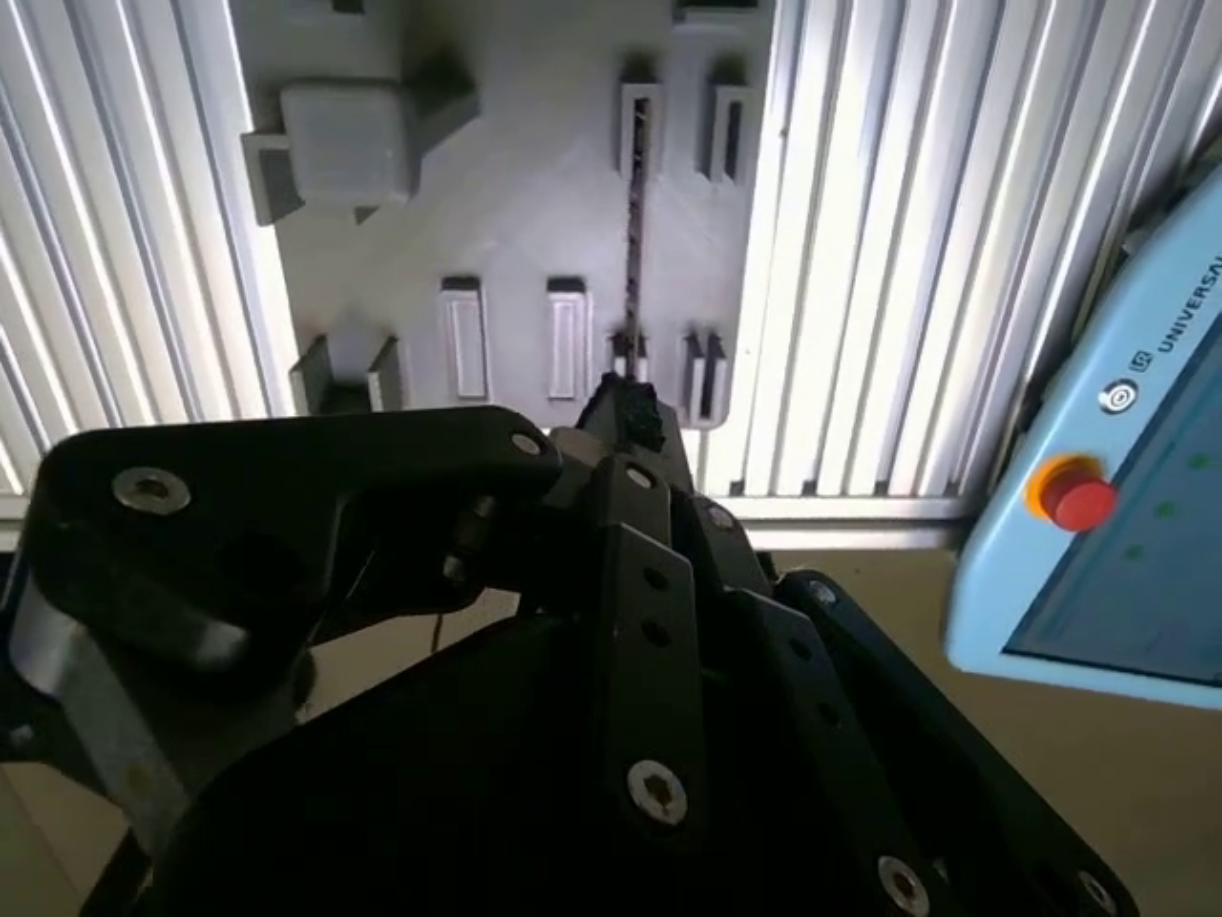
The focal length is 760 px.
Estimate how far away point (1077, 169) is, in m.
0.329
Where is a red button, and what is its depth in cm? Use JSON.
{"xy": [1075, 497], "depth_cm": 34.6}
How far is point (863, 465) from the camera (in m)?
0.403
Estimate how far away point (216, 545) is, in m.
0.070
